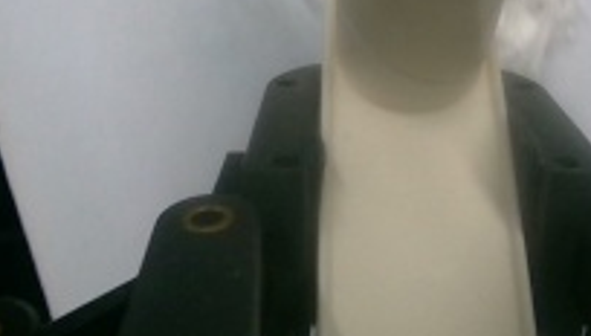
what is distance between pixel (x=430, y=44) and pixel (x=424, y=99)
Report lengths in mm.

9

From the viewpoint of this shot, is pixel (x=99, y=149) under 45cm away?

yes

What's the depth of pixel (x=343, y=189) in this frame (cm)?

8.8

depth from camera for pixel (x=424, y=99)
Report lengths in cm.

9.5

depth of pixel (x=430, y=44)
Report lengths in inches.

3.5

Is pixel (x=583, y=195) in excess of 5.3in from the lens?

no

